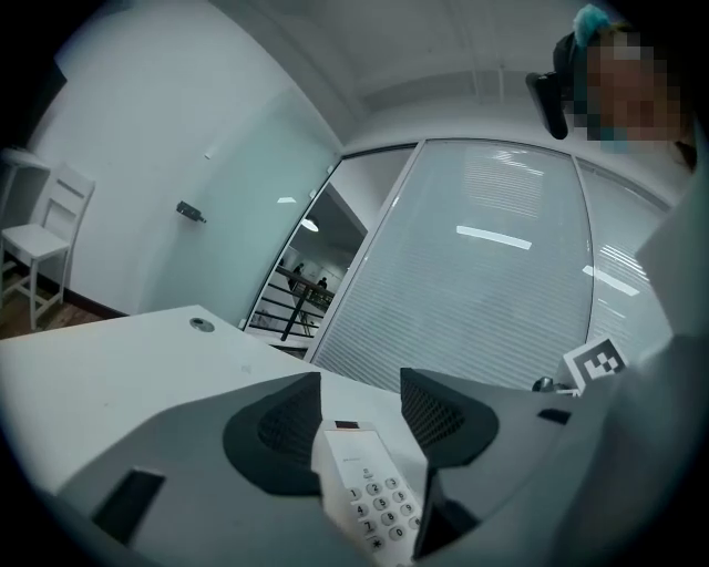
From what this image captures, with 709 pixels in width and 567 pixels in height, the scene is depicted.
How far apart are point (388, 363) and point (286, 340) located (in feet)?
5.176

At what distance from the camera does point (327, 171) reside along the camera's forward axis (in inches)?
52.90

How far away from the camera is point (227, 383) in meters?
0.223

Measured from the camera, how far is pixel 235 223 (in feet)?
3.204

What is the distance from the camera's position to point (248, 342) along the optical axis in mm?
386

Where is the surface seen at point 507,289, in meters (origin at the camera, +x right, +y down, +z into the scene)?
(0.547, 0.015, 0.475)

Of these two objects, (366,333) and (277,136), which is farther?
(277,136)

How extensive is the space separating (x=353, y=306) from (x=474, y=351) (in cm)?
53.4

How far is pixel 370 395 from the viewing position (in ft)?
1.380

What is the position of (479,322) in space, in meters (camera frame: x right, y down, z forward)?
(0.436, 0.131, 0.502)

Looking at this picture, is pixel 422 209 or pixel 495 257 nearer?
pixel 495 257

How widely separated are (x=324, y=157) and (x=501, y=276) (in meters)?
1.574

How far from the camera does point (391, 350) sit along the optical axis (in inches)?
24.97

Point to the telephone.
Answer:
(365,488)

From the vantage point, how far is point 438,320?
58.2cm

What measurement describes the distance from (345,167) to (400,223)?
125.8 centimetres

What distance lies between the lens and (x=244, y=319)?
48.75 inches

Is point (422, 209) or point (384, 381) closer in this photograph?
point (384, 381)
